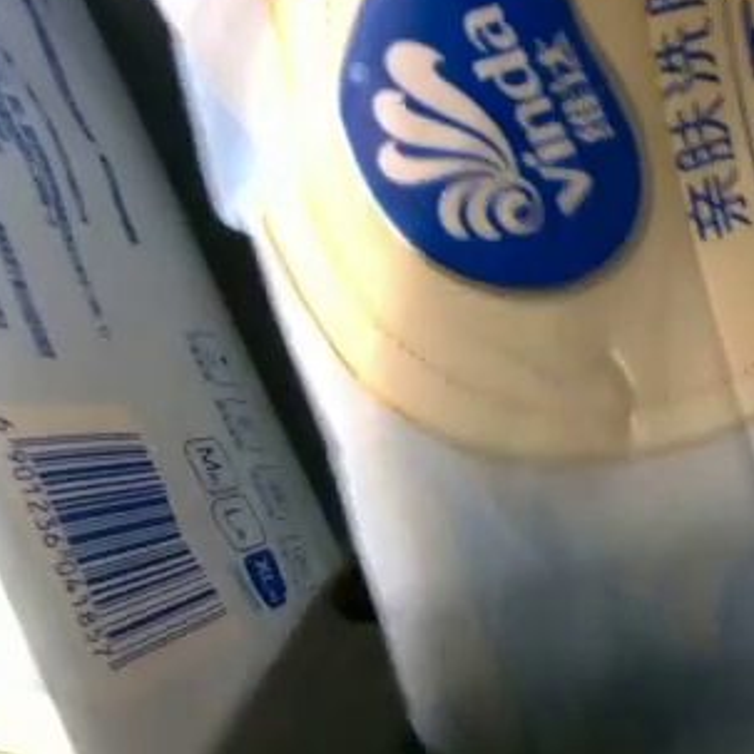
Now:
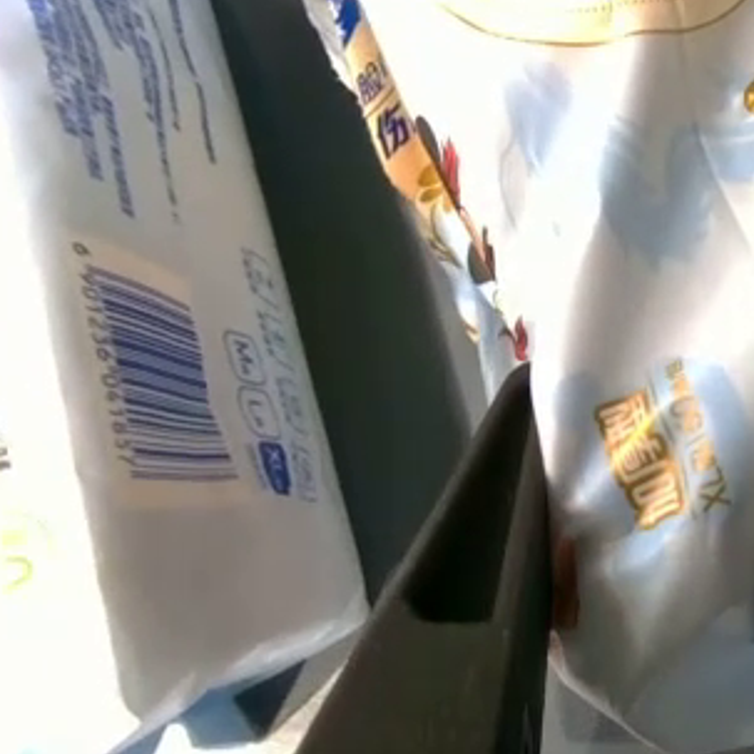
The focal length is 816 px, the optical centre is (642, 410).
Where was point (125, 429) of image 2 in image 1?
[94, 616]
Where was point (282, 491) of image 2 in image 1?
[278, 602]
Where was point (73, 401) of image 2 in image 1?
[27, 611]
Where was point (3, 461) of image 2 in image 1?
out of view
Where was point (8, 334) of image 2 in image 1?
out of view
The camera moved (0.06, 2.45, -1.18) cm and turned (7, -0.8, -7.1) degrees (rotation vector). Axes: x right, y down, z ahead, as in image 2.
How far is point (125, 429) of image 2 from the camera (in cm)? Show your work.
In image 1: (94, 616)
Lens distortion: small
With the camera's turn undone = (94, 616) rotated by (-7, 0.8, 7.1) degrees = (64, 651)
Disparity in y = 651 - 429 = 222 px
Pixels from centre = 651 - 410 = 241 px
Depth = (focal length * move down - pixels from centre * move ahead) / disparity = (816 * 2.45 - 241 * (-1.18)) / 222 = (1999.2 - (-284.38)) / 222 = 2283.58 / 222 = 10.3 cm
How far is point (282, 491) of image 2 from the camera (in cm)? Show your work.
In image 1: (278, 602)
Lens distortion: small
With the camera's turn undone = (278, 602) rotated by (-7, 0.8, 7.1) degrees = (252, 661)
Disparity in y = 661 - 491 = 170 px
Pixels from centre = 661 - 410 = 251 px
Depth = (focal length * move down - pixels from centre * move ahead) / disparity = (816 * 2.45 - 251 * (-1.18)) / 170 = (1999.2 - (-296.18)) / 170 = 2295.38 / 170 = 13.5 cm
